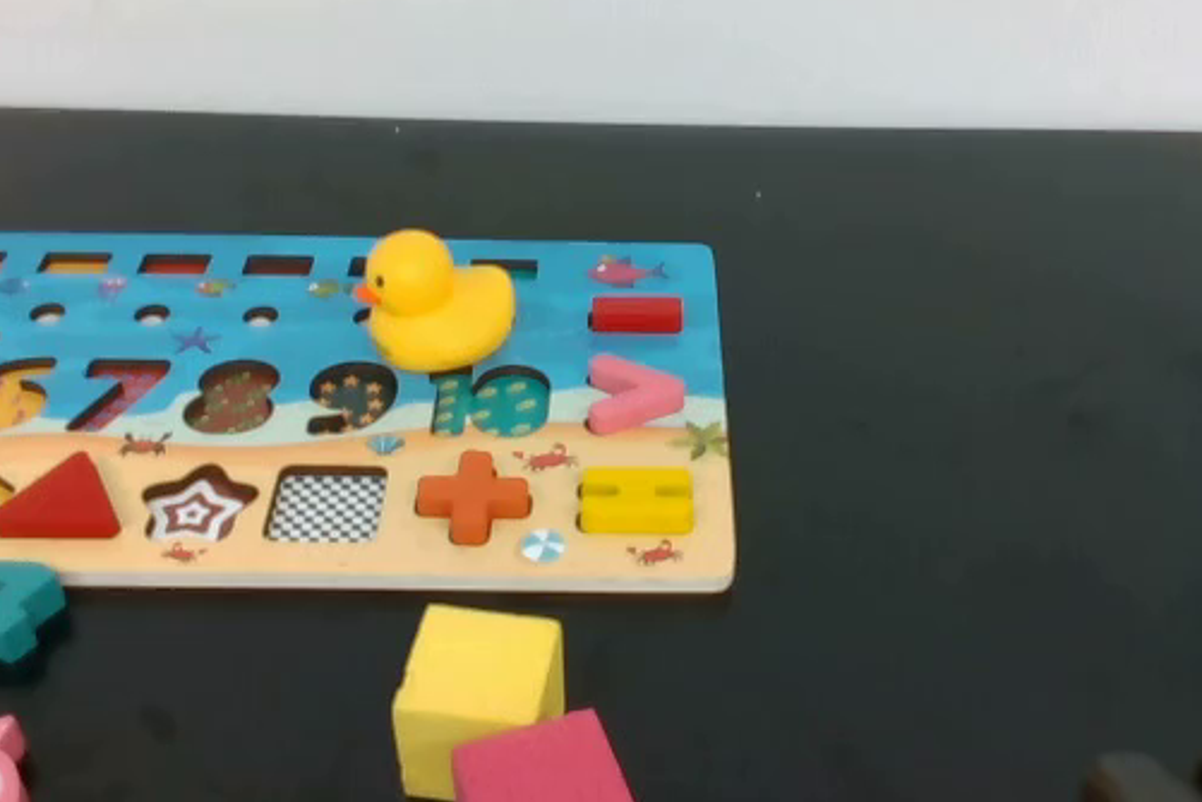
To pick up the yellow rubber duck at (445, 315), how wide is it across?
roughly 1.7 inches

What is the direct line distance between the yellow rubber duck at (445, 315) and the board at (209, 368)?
roughly 2.9 inches

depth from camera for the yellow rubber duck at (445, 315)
roughly 16.4 inches

